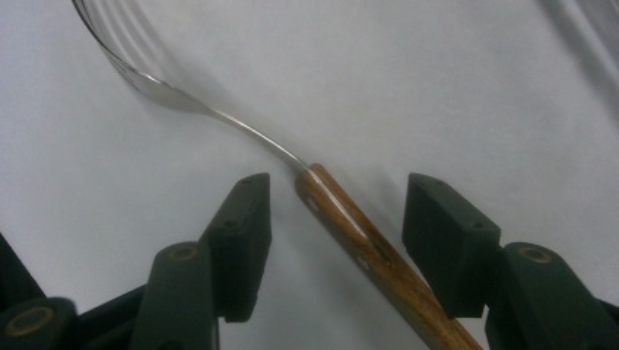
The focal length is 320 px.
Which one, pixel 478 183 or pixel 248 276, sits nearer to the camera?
pixel 248 276

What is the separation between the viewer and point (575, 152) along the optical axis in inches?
4.66

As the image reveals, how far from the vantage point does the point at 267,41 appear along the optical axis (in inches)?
4.65

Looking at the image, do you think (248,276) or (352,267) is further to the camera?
(352,267)

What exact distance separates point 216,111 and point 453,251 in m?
0.092

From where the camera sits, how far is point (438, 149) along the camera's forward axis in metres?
0.119

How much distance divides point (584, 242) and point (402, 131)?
0.081 meters

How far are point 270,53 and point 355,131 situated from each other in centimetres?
4.3

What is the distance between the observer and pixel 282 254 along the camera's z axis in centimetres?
12.1

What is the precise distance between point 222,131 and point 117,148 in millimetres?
41

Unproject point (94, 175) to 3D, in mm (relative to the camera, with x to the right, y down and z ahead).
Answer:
(-82, 0, 120)

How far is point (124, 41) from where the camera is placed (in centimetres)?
11.8

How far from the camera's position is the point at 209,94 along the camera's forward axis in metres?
0.119

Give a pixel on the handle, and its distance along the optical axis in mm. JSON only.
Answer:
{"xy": [358, 238], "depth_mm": 107}

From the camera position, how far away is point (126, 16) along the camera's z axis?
0.388ft

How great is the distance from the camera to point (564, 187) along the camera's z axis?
4.68 inches

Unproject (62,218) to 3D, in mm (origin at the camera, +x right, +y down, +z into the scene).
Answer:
(-95, 17, 121)
